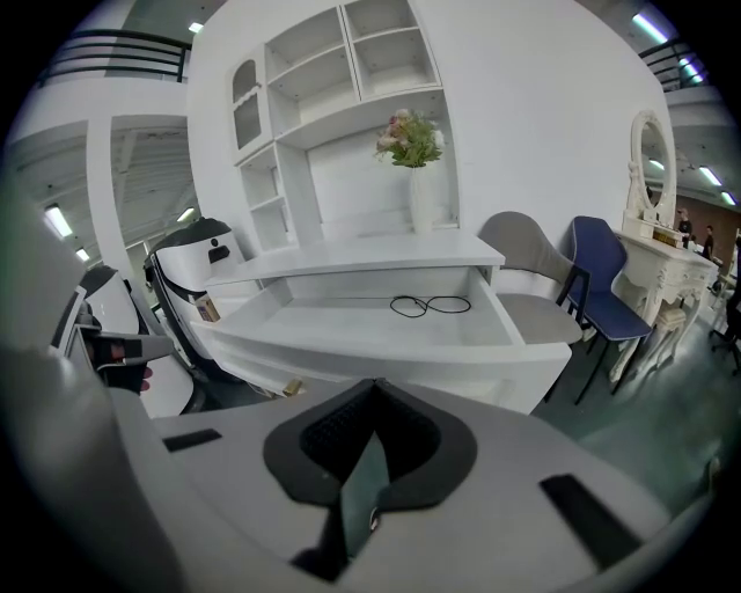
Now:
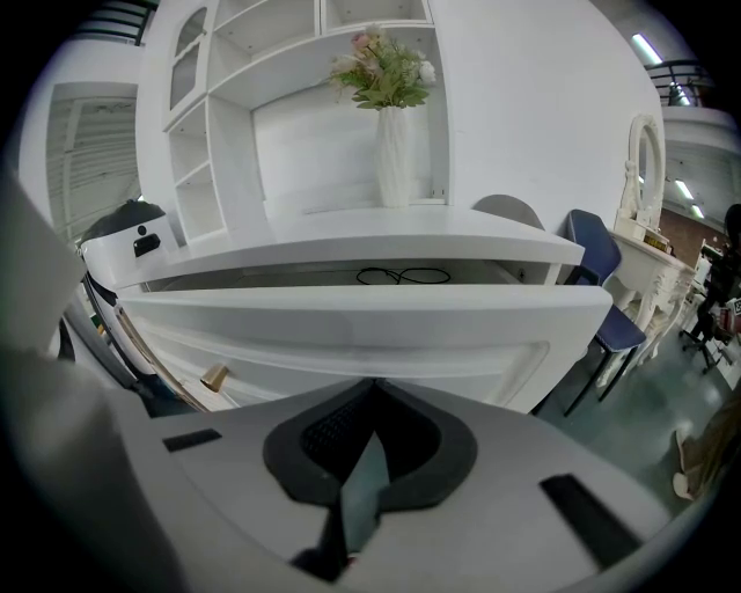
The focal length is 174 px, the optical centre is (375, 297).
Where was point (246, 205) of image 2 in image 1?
[310, 227]
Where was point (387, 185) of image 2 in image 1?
[417, 220]
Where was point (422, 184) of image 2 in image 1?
[444, 210]
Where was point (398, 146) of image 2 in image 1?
[424, 194]
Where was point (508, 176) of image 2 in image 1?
[513, 195]
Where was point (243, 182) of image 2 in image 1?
[307, 209]
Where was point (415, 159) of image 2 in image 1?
[437, 189]
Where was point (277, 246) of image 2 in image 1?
[379, 261]
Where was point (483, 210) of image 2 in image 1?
[493, 225]
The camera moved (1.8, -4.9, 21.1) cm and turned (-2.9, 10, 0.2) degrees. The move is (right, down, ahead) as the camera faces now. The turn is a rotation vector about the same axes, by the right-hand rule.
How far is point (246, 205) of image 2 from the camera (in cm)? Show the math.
In image 1: (310, 227)
Lens distortion: too large to triangulate
Depth ≈ 53.4 cm
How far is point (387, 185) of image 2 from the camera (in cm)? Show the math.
In image 1: (417, 220)
Lens distortion: too large to triangulate
Depth ≈ 32.5 cm
